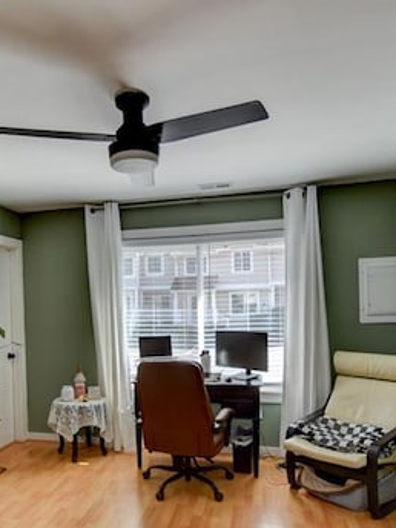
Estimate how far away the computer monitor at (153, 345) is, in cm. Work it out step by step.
Opposite edges: (138, 346), (172, 345)
Actual size ≈ 31.3 cm
Apparent size = √((172 − 138)² + (346 − 345)²) = 34 px
Focal length ≈ 460 px
Distance = focal length × actual size ÷ apparent size = 460 × 31.3 ÷ 34 = 423.5 cm
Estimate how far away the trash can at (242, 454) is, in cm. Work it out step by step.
Opposite edges: (241, 436), (242, 473)
Actual size ≈ 30.6 cm
Apparent size = √((242 − 241)² + (473 − 436)²) = 37 px
Distance = focal length × actual size ÷ apparent size = 460 × 30.6 ÷ 37 = 380.4 cm
